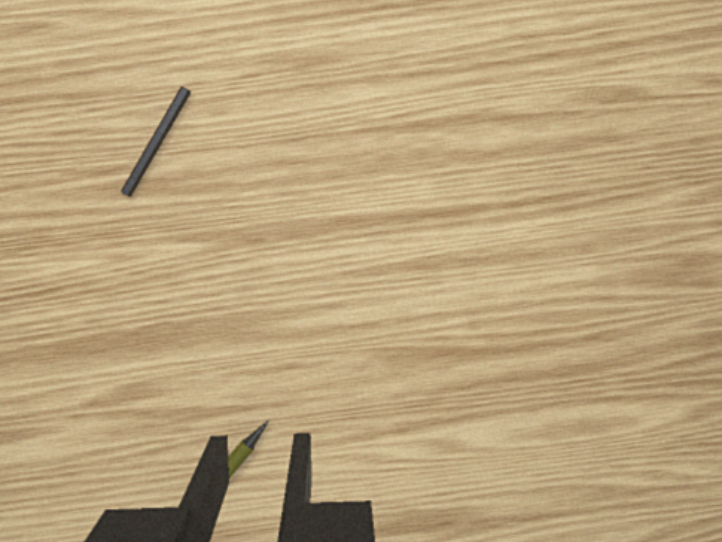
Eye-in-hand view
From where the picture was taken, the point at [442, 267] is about 0.40 meters away.
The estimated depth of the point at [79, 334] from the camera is 0.40 meters.
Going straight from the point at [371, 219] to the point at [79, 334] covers 0.17 meters.
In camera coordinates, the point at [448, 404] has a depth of 0.41 meters.
